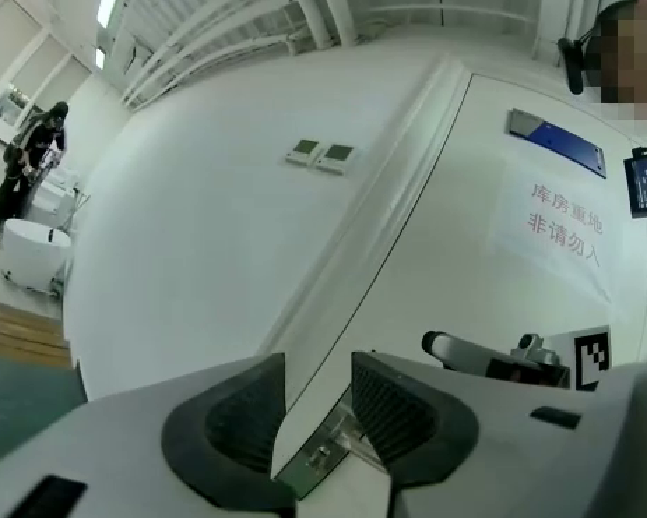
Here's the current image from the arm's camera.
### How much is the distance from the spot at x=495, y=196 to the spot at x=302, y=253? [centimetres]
They're about 41.2cm apart.

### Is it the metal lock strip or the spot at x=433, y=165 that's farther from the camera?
The farther one is the spot at x=433, y=165.

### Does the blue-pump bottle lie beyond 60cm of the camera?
The camera can't see the blue-pump bottle from here.

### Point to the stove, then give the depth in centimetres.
I can't spot any stove.

